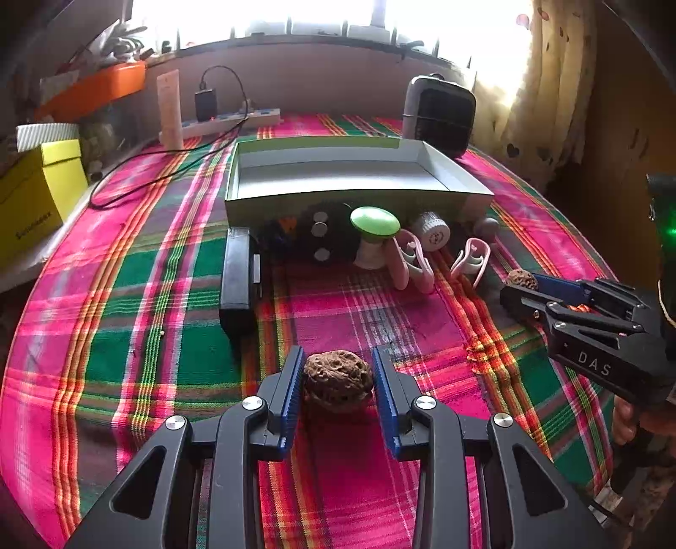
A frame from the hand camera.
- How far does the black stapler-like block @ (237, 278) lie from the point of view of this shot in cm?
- 12.7 cm.
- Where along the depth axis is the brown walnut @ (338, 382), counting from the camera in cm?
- 9.5 cm.
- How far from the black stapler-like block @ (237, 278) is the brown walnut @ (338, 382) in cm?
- 7.3 cm.
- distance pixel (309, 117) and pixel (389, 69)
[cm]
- 28.3 cm.
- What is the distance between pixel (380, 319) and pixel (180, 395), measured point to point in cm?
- 11.8 cm.
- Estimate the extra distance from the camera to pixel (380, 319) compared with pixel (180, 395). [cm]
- 4.3 cm.
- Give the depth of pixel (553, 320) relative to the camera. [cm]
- 10.8 cm.
